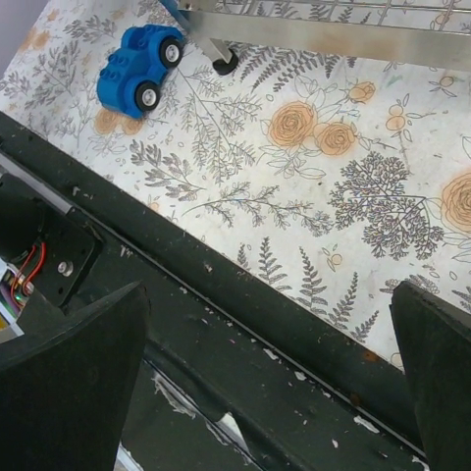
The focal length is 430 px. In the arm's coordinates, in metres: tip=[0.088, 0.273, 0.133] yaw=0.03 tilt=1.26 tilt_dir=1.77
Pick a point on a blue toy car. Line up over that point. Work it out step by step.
Blue toy car: at (138, 69)
Where the gripper would land: (368, 333)
Error right in the picture ≈ -0.185 m
Error up in the picture ≈ 0.247 m
Picture right, in the arm's axes = (cos(yaw), sin(yaw)) = (cos(0.03), sin(0.03)) = (1.000, 0.030)
Picture up, in the arm's axes = (-sin(yaw), cos(yaw)) = (-0.030, 1.000)
Move = error right * picture right + error up * picture up = -0.185 * (1.000, 0.030) + 0.247 * (-0.030, 1.000) = (-0.192, 0.241) m
New position = tip + move = (0.088, 0.273) + (-0.192, 0.241) = (-0.104, 0.514) m
Distance to move = sqrt((-0.192)^2 + 0.241^2) = 0.308 m
Lined up already (within 0.02 m)? 0.308 >= 0.02, so no
